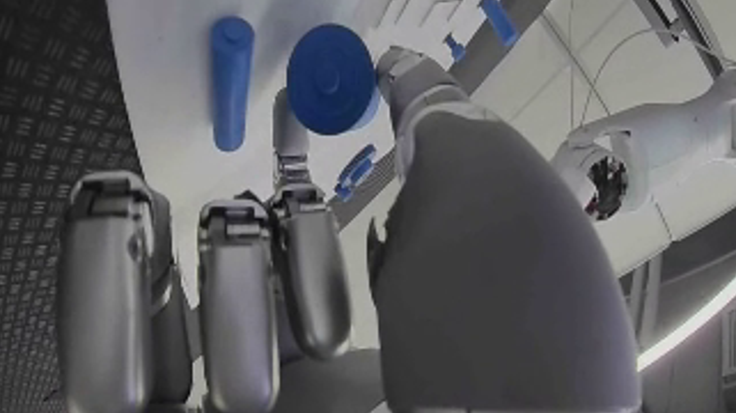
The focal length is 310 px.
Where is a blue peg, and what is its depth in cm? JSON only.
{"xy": [232, 79], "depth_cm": 9.5}
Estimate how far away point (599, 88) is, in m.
1.30
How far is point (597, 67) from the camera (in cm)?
127.2
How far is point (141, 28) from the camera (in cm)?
7.0
